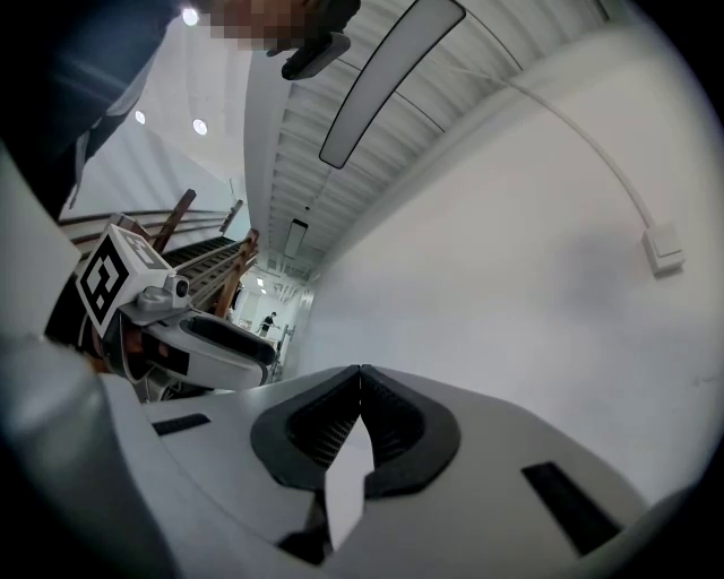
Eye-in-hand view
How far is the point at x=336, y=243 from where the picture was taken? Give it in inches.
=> 103.6 inches.
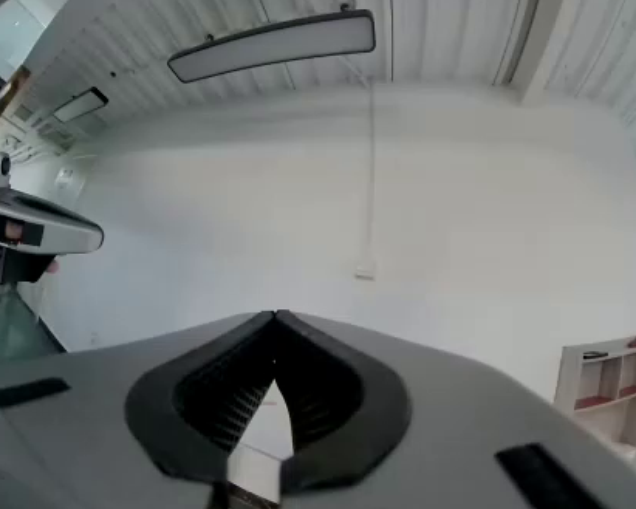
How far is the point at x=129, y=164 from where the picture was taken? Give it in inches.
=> 64.3 inches.
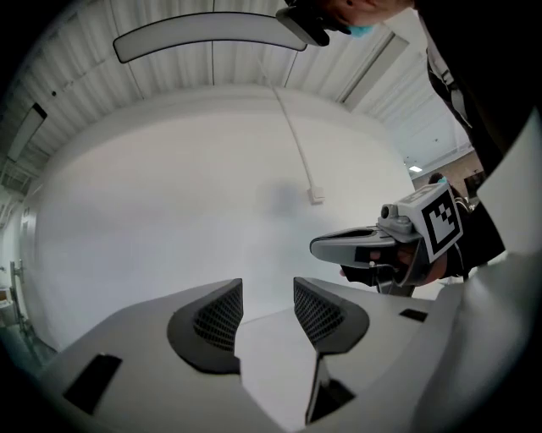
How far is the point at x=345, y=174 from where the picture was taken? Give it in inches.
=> 32.9 inches.
